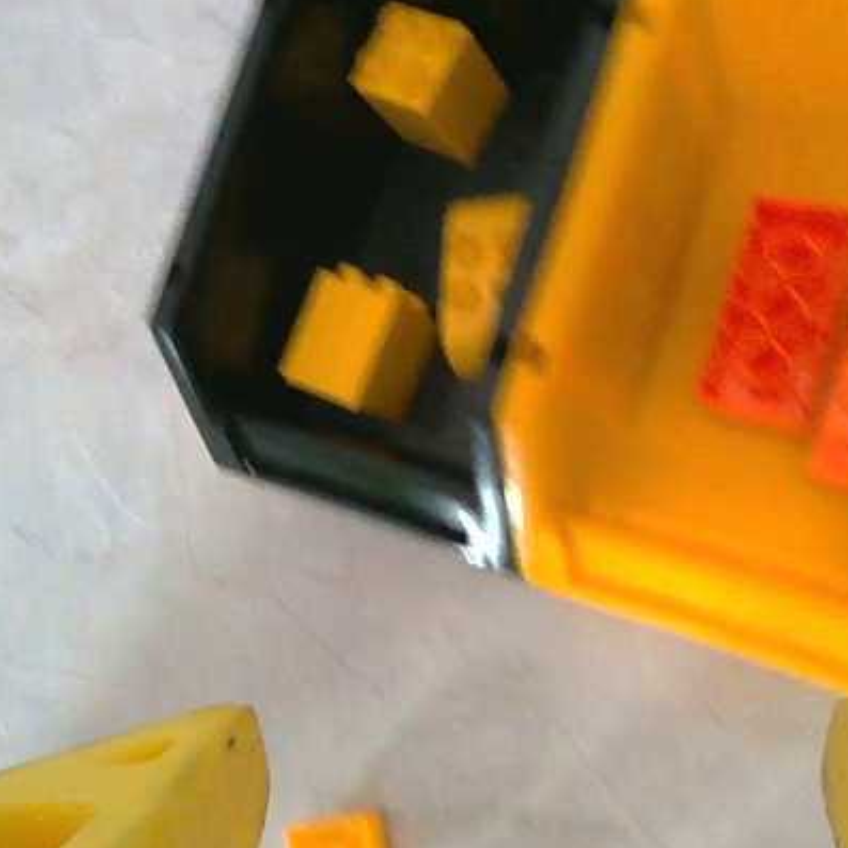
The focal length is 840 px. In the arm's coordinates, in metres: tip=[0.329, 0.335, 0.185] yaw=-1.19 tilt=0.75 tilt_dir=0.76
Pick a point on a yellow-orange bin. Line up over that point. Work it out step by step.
Yellow-orange bin: at (710, 567)
Going straight down, the gripper lands at: (730, 665)
Offset right in the image ≈ 0.002 m
Offset up in the image ≈ 0.027 m
Image right, in the arm's axes = (cos(yaw), sin(yaw)) = (cos(-1.19), sin(-1.19)) = (0.372, -0.928)
Image up, in the arm's axes = (-sin(yaw), cos(yaw)) = (0.928, 0.372)
Move = offset right · image right + offset up · image up = 0.002 · (0.372, -0.928) + 0.027 · (0.928, 0.372) = (0.026, 0.008) m
Target = tip + move = (0.329, 0.335) + (0.026, 0.008) = (0.355, 0.343) m
Length of the move = √(0.026² + 0.008²) = 0.027 m
Lined up to begin with (within 0.02 m)? 0.027 ≥ 0.02, so no
